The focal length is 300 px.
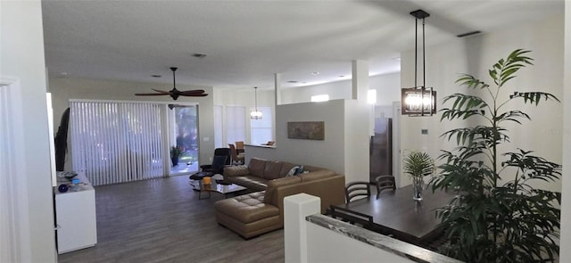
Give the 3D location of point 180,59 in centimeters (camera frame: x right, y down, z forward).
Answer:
(-181, -125, 521)

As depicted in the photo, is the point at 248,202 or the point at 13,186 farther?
the point at 248,202

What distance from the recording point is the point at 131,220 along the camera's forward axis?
492cm

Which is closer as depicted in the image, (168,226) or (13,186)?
(13,186)

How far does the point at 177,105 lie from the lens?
29.4 ft

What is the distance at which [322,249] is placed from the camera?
2217mm

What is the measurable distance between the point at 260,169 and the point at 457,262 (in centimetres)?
551

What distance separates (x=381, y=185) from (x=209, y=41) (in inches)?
119

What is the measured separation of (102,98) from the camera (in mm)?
7578

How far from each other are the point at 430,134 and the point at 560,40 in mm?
1885

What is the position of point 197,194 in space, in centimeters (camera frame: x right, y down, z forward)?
(-189, 136, 650)

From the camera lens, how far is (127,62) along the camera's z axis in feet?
17.8

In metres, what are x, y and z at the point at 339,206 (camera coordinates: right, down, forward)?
(0.56, 0.78, 3.12)

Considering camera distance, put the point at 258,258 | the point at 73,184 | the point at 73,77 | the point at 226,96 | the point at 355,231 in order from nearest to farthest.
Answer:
the point at 355,231 → the point at 258,258 → the point at 73,184 → the point at 73,77 → the point at 226,96

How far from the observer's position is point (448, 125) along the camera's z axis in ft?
14.6

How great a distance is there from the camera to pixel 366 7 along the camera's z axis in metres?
2.92

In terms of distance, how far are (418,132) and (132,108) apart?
23.2 feet

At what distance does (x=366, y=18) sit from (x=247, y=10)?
1263 mm

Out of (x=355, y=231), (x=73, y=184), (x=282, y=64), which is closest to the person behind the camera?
(x=355, y=231)

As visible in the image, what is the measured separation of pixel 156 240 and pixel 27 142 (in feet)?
7.83

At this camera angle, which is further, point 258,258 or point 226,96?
point 226,96

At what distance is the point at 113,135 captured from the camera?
7.80 metres

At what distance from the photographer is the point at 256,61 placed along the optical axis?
5.59 metres
